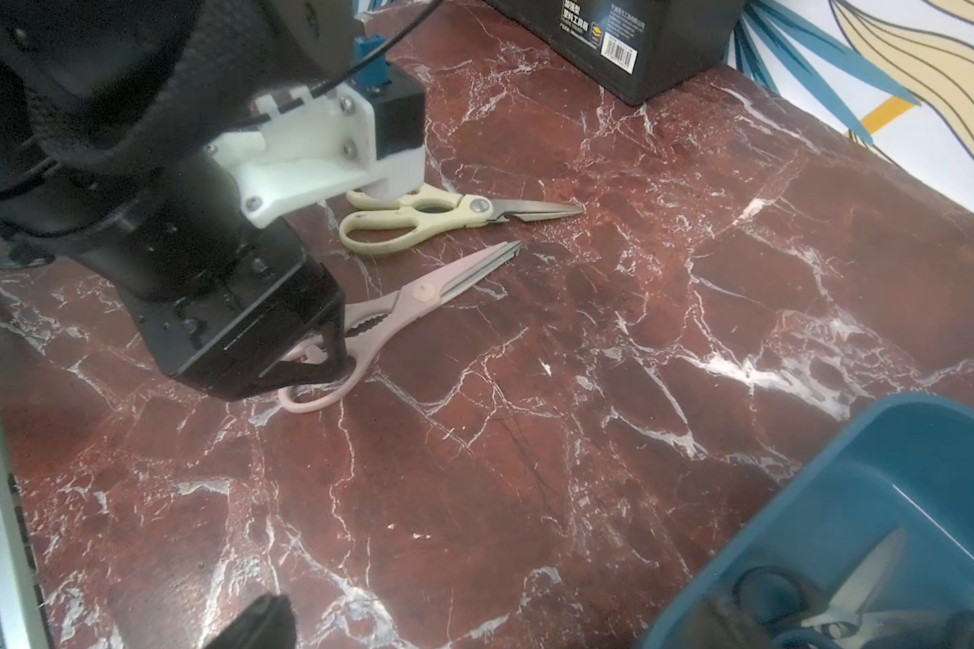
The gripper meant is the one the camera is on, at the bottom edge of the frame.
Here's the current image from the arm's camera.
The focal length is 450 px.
the scissors @ (429,210) observed depth = 14.8 inches
in-plane offset from the gripper's centerline to the scissors @ (429,210) = left by 2.0 inches, up by 0.9 inches
